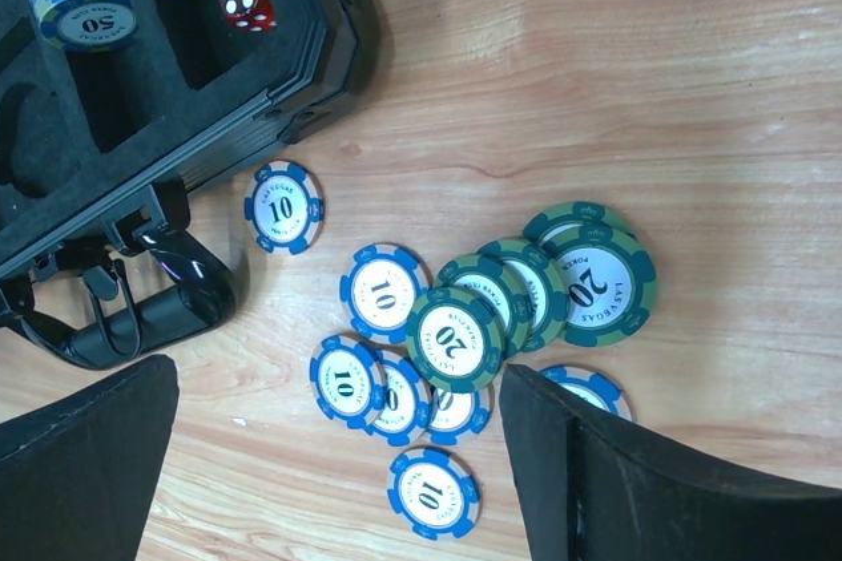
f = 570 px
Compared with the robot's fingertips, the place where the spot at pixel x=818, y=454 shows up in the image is lower.
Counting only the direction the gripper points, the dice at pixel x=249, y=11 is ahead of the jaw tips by 10.6 cm.
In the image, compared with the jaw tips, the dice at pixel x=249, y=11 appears higher.
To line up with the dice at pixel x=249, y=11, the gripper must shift left.
